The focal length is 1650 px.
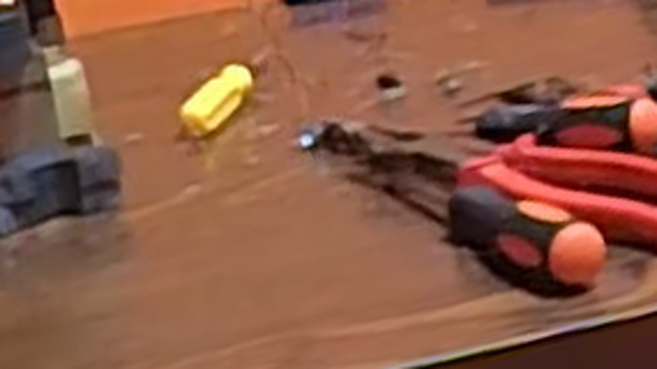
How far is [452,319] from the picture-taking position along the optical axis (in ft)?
2.00

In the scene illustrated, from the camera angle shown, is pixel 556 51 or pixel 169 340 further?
pixel 556 51

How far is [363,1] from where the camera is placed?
113.8 centimetres

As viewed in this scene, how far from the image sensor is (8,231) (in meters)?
0.75

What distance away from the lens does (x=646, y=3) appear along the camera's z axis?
1.03 m

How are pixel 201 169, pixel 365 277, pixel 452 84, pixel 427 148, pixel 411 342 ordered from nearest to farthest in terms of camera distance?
pixel 411 342 → pixel 365 277 → pixel 427 148 → pixel 201 169 → pixel 452 84

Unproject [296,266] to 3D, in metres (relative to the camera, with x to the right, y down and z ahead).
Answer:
(-0.013, 0.034, 0.677)

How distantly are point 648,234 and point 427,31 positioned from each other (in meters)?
0.40

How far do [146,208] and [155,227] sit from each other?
26 millimetres

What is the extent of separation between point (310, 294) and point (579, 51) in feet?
1.11

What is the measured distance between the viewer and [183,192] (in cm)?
78.6

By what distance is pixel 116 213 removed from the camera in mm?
768

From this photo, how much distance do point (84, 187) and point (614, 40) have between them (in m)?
0.34

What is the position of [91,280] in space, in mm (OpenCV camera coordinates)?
(-98, 40, 686)

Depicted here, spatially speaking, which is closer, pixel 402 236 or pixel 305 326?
pixel 305 326

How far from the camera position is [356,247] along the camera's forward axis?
2.278ft

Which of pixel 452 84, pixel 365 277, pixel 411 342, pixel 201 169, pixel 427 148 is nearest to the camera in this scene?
pixel 411 342

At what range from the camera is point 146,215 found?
760 millimetres

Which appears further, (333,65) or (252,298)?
(333,65)

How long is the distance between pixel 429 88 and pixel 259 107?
0.308ft

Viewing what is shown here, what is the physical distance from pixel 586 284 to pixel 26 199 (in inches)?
10.67

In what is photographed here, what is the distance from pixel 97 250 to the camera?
72.9 centimetres

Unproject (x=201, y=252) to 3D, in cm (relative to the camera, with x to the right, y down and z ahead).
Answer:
(-5.4, 2.9, 70.9)
